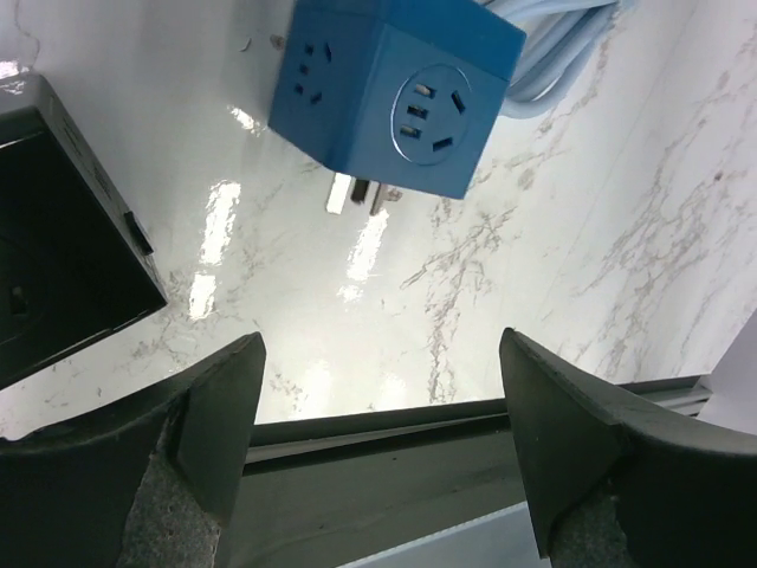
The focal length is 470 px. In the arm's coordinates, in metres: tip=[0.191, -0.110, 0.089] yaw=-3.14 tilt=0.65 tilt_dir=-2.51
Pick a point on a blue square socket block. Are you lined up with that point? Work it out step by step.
Blue square socket block: pixel (393, 85)
Spot straight below the gripper: (285, 250)
Error right in the image: about 0.016 m
Error up in the image: about 0.074 m
Image right, in the arm's axes = (cos(yaw), sin(yaw)) = (cos(-3.14), sin(-3.14)) = (-1.000, -0.002)
Image up, in the arm's axes = (-sin(yaw), cos(yaw)) = (0.002, -1.000)
Move = error right * image right + error up * image up = 0.016 * (-1.000, -0.002) + 0.074 * (0.002, -1.000) = (-0.016, -0.074) m
Goal = tip + move = (0.191, -0.110) + (-0.016, -0.074) = (0.175, -0.184) m
Length of the move = sqrt((-0.016)^2 + (-0.074)^2) = 0.076 m
Lined up (within 0.02 m)? 0.076 >= 0.02, so no
